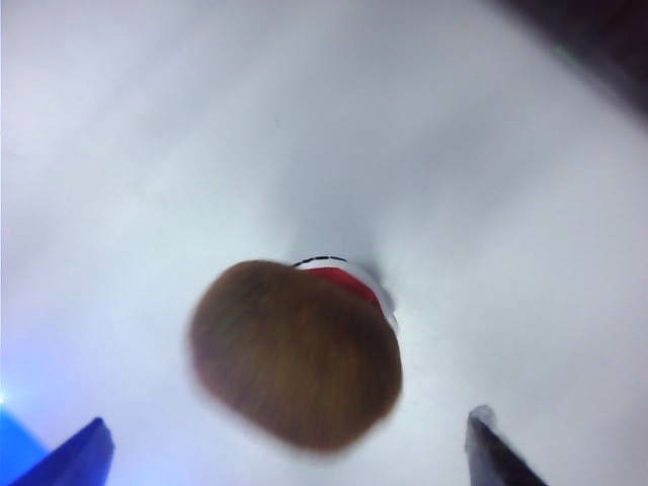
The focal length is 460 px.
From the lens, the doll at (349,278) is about 195 mm away.
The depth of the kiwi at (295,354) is 131 mm.
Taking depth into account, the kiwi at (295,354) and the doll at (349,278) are 68 mm apart.
